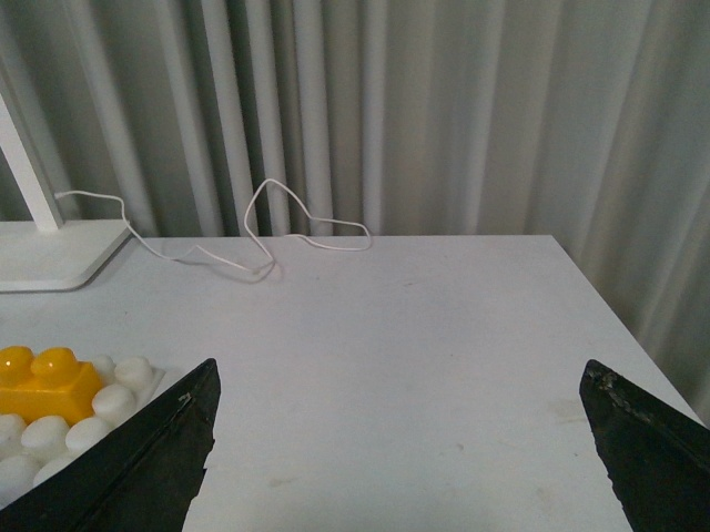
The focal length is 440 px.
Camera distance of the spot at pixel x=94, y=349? About 40.4 cm.
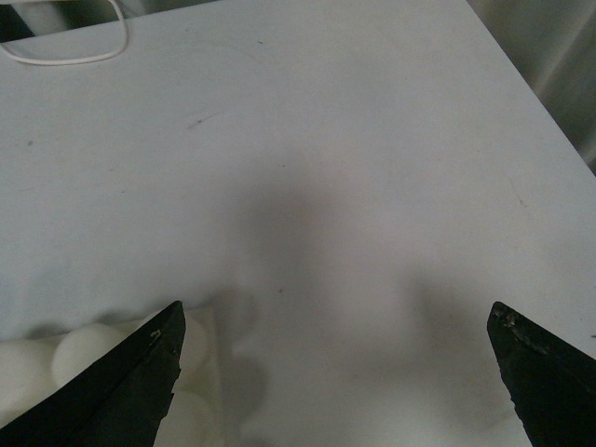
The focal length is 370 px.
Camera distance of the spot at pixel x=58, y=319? About 16.8 cm.
